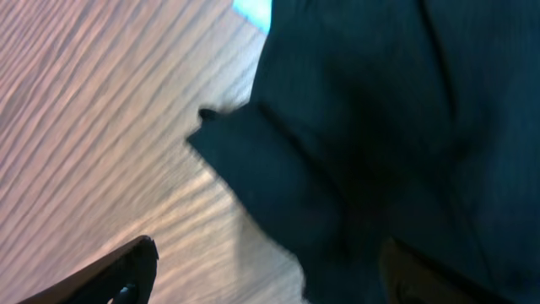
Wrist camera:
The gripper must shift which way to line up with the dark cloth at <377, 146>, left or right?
right
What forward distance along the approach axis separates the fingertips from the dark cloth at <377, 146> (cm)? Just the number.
4.2
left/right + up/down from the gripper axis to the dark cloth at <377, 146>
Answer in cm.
right by 5.0, up by 2.2
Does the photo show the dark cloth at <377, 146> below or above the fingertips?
above
